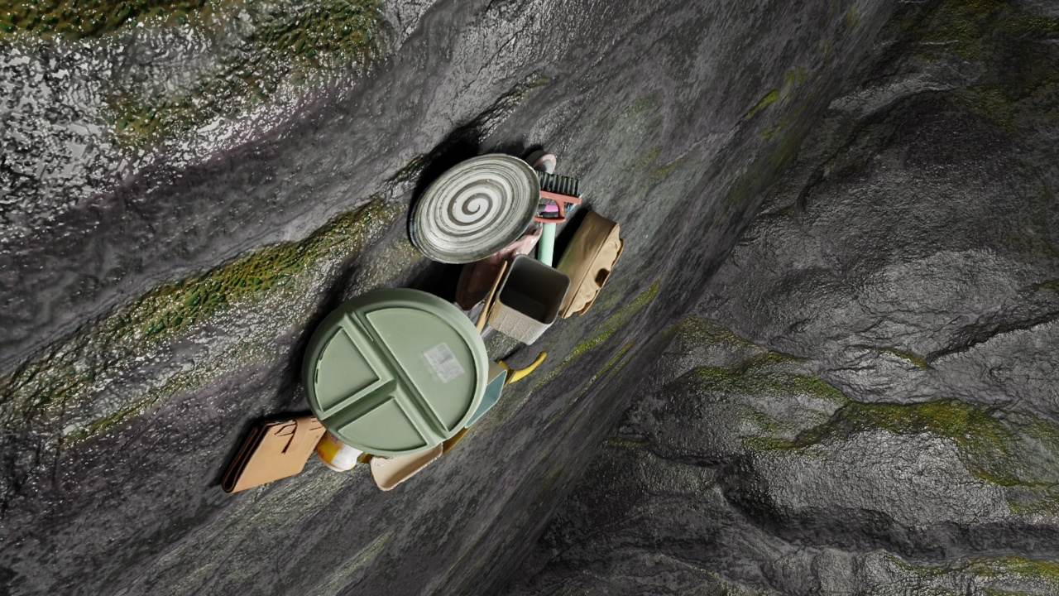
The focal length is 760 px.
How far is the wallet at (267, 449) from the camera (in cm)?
97.0
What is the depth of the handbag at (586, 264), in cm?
143.2
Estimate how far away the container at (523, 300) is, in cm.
114.0
